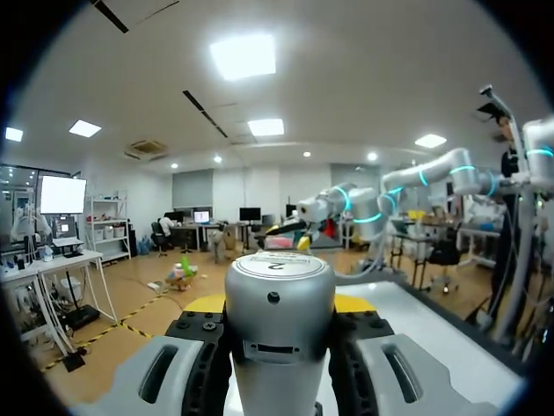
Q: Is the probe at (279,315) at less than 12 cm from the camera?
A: yes
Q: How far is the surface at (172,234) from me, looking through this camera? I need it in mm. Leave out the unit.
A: 4527
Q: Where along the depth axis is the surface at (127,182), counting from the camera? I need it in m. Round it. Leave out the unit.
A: 3.67
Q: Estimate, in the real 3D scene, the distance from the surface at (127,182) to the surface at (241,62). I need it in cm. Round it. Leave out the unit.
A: 426
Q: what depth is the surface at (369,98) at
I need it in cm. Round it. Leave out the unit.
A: 208
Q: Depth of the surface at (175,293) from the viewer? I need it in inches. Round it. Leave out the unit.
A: 82
